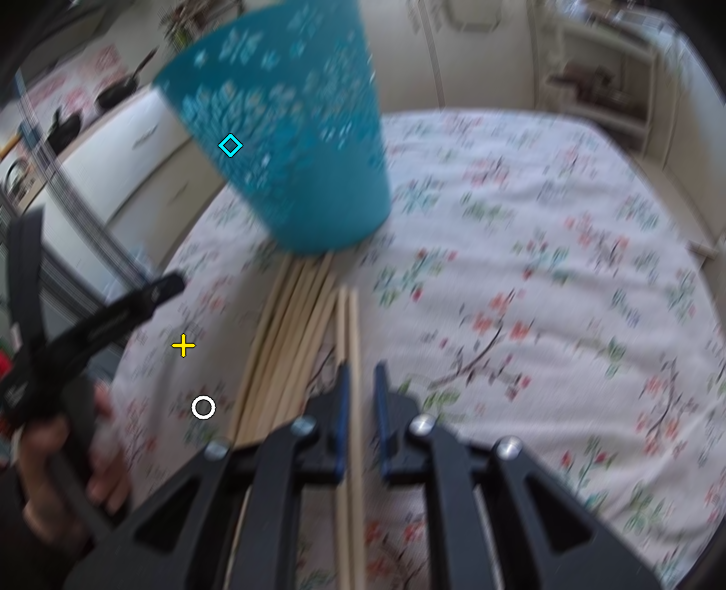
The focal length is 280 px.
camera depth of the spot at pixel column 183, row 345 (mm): 177
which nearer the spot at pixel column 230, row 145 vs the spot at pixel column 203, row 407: spot at pixel column 230, row 145
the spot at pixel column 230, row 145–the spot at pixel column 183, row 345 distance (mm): 146
